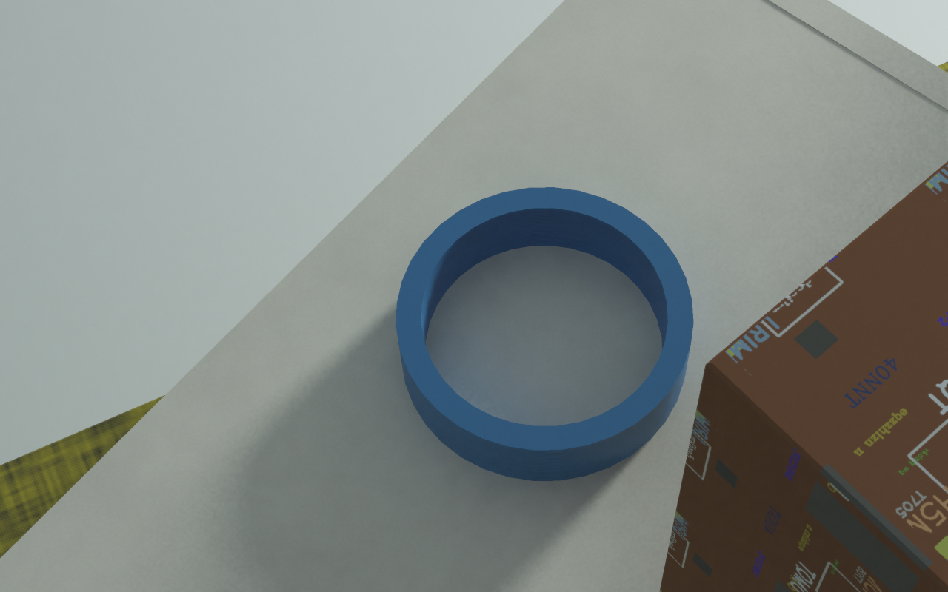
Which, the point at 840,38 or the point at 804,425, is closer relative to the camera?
the point at 804,425

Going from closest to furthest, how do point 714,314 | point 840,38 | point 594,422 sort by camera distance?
point 594,422
point 714,314
point 840,38

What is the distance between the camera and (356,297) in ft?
1.840

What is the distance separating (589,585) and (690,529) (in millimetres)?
132

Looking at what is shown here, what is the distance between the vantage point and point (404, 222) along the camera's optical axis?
1.883ft

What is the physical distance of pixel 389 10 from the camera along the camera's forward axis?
1920 millimetres

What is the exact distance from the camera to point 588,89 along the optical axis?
597 mm

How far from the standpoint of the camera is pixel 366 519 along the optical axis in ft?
1.720

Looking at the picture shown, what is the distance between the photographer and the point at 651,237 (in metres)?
0.541

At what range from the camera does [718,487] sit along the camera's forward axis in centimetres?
35.4

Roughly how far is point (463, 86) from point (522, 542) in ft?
4.536

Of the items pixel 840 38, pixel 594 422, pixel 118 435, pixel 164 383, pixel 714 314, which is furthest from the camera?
pixel 164 383

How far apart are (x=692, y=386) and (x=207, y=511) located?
0.513 feet

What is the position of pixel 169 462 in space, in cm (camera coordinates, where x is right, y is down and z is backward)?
(-9.5, 5.2, -53.5)

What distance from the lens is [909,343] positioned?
319 millimetres

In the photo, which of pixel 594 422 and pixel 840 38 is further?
pixel 840 38

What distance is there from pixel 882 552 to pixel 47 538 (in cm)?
29.8

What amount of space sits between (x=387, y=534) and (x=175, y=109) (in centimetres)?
140.3

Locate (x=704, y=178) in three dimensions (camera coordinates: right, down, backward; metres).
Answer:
(0.078, -0.040, -0.579)

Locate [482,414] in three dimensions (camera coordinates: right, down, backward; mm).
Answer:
(3, 35, -513)

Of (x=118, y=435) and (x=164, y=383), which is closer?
(x=118, y=435)

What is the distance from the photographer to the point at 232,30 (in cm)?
191.3

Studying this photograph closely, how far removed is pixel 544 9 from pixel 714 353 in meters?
1.408
